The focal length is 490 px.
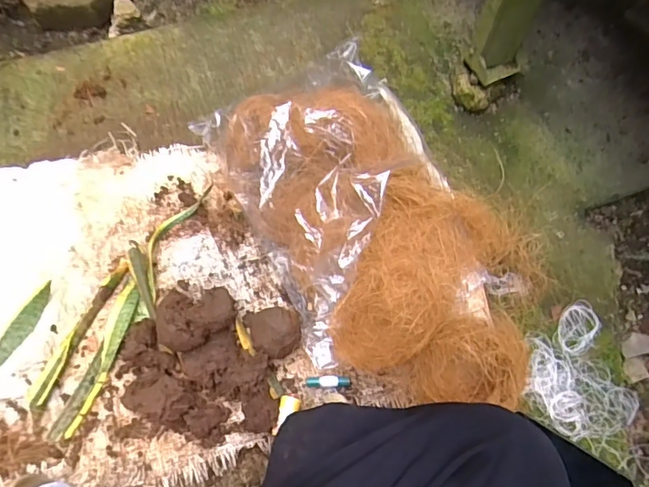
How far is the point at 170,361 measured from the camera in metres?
0.660

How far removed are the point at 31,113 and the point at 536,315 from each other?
2.973ft

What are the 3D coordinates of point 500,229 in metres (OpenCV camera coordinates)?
(0.247, -0.019, 0.671)

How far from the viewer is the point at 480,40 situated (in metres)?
0.746

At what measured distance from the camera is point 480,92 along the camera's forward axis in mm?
804

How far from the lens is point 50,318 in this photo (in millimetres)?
716

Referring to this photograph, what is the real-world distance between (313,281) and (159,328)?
211 millimetres

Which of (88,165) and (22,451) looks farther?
(88,165)

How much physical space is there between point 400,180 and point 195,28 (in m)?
0.563

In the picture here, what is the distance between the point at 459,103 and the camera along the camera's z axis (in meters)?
0.831

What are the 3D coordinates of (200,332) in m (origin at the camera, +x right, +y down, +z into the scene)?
(-0.159, 0.115, 0.632)

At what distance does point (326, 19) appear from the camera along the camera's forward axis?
955mm

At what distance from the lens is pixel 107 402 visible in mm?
654

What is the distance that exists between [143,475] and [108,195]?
0.434 metres

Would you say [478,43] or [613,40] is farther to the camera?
[613,40]

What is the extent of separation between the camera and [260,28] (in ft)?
3.140

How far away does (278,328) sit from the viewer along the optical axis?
24.82 inches

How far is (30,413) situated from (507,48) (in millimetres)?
868

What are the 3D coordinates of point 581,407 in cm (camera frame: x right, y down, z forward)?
(34.3, 21.9, 62.1)

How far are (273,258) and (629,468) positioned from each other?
56.6cm

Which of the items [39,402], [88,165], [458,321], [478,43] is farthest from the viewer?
[88,165]

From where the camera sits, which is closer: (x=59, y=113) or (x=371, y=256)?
(x=371, y=256)

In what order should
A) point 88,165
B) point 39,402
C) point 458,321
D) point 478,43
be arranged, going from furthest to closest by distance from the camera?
point 88,165 > point 478,43 > point 39,402 > point 458,321
